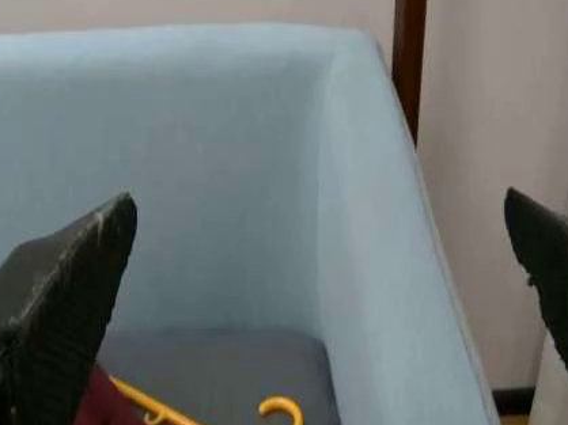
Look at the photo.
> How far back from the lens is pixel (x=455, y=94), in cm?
83.0 centimetres
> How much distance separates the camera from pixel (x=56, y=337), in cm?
8.3 centimetres
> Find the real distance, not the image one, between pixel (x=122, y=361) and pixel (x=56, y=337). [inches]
23.1 inches
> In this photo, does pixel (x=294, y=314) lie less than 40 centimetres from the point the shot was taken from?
no
